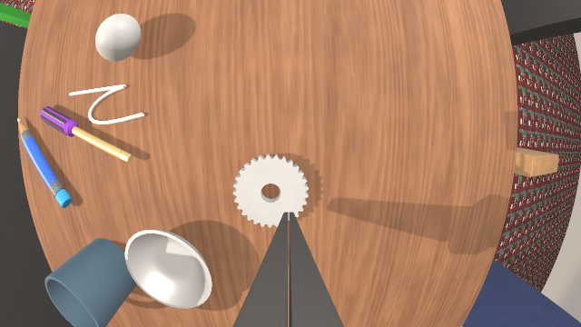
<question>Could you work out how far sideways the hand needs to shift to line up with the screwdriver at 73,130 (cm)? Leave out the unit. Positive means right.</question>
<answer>-20</answer>
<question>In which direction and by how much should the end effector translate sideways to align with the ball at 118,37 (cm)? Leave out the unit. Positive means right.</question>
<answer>-12</answer>
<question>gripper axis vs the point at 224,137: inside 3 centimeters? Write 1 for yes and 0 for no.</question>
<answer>0</answer>
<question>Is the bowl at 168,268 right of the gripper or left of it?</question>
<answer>left</answer>
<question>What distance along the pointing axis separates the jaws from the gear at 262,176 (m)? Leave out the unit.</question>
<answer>0.02</answer>
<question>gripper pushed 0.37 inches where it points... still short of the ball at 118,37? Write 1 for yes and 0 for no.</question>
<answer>1</answer>
